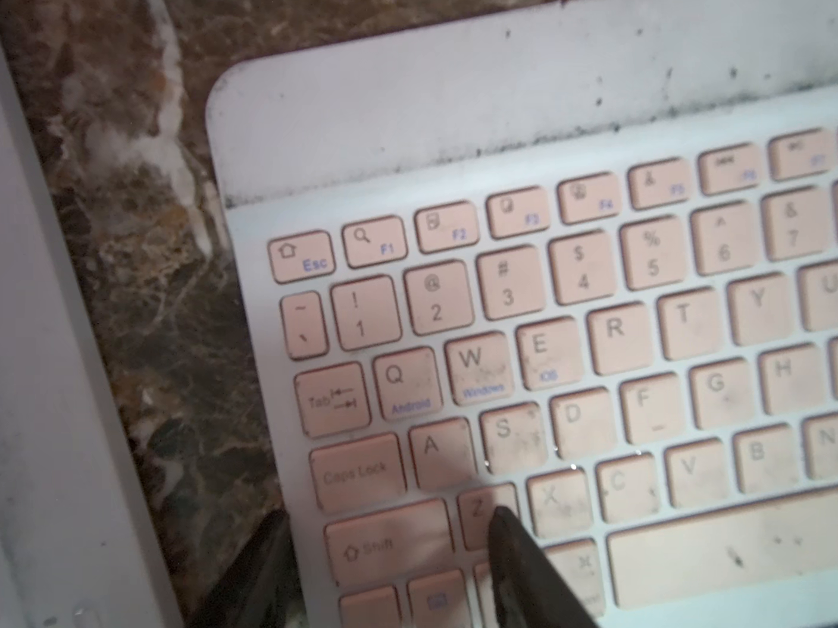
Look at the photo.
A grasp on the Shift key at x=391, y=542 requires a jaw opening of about 1.4 cm.
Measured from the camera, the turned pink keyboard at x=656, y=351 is 8.9 cm away.
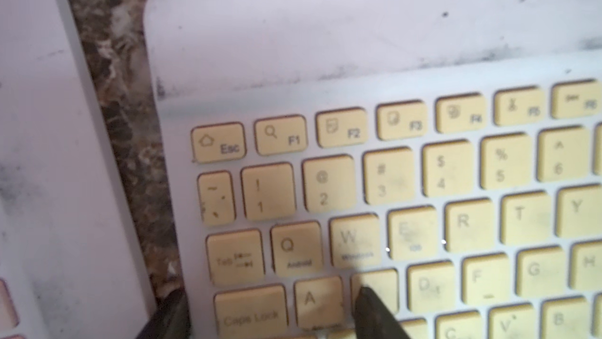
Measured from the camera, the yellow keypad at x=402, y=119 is 8.4 cm away.
